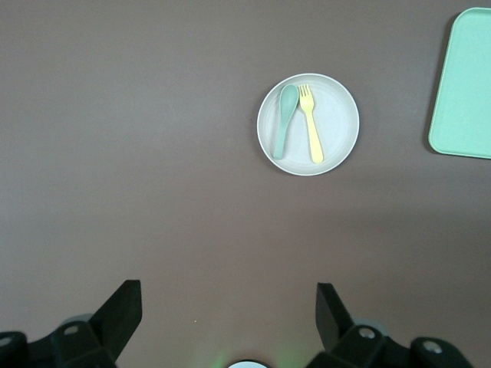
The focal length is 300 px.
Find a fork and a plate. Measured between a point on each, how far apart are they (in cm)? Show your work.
Fork: at (305, 95), depth ≈ 58.8 cm
Plate: at (336, 116), depth ≈ 60.1 cm
Gap across the image ≈ 7.6 cm
Depth gap = 60.1 - 58.8 = 1.3 cm
Total distance = √(gap across the image² + depth gap²) = √(7.6² + 1.3²) = 7.7 cm
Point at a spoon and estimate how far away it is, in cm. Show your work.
Position in the image: (288, 96)
Opposite edges: (282, 156), (290, 84)
Apparent span = √((290 - 282)² + (156 - 84)²) = 72 px
Actual span ≈ 14.3 cm
Distance = focal length × actual span / apparent span = 300 × 14.3 / 72 = 59.6 cm
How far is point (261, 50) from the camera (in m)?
0.60
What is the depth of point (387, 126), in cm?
59.8
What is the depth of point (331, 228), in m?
0.64
